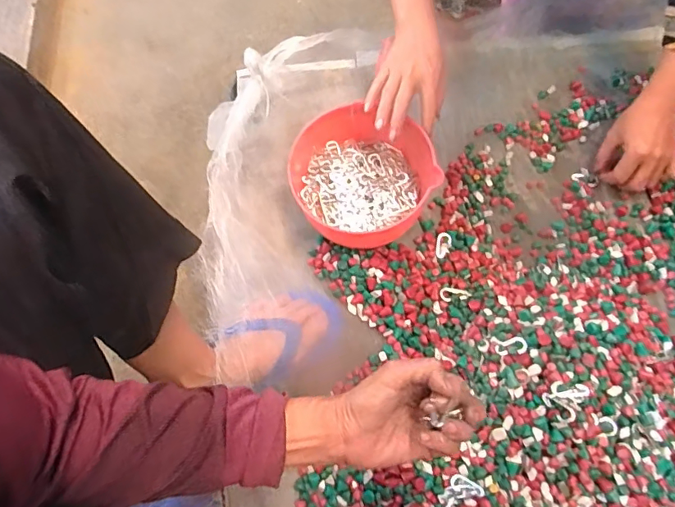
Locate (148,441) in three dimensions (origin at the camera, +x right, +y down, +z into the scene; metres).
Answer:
(-0.130, 0.129, 0.333)

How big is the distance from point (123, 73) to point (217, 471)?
873 mm

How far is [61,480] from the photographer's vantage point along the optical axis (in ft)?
1.023

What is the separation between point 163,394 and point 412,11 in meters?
0.549

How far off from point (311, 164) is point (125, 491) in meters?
0.464

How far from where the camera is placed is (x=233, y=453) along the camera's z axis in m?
0.350

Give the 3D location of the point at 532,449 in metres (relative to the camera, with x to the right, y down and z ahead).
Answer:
(0.213, 0.214, 0.528)

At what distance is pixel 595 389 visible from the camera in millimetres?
527

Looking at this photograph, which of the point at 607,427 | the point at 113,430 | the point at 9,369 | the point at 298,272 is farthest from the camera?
the point at 298,272

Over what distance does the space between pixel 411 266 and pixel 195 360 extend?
30.4 centimetres

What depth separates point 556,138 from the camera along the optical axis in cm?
73.0

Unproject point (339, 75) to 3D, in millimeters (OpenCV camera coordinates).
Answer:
(4, -288, 787)

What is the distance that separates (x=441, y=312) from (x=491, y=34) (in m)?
0.474

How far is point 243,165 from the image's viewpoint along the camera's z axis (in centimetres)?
73.5

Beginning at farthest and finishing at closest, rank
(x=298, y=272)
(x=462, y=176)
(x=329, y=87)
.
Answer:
1. (x=329, y=87)
2. (x=462, y=176)
3. (x=298, y=272)

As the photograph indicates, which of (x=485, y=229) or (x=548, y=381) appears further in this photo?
(x=485, y=229)

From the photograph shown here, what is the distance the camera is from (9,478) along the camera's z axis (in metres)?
0.285

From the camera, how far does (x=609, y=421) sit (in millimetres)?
513

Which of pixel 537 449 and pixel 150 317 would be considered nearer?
pixel 150 317

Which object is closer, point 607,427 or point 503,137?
point 607,427

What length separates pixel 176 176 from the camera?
87.1 centimetres

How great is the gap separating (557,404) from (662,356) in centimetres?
17.5

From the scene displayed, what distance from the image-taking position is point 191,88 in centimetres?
96.0
